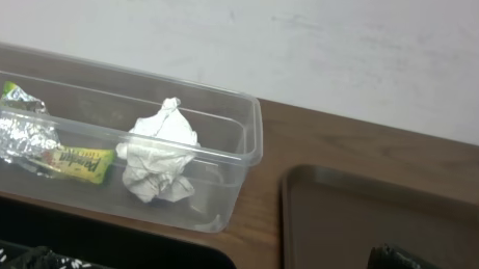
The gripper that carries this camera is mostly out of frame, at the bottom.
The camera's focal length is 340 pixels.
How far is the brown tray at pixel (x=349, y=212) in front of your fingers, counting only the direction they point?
24.2 cm.

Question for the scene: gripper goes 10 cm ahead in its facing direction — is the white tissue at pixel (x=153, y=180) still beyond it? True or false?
True.

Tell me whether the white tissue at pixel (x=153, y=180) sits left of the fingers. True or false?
True.

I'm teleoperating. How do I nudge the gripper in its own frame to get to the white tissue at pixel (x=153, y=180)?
It's 4.9 cm left, 8.1 cm down and 17.3 cm forward in the gripper's frame.

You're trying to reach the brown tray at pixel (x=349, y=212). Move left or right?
Hmm, right.

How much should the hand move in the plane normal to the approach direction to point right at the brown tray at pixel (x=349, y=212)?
To line the gripper up with the brown tray at pixel (x=349, y=212) in its own frame, it should move 15.8 cm right and 16.8 cm down.

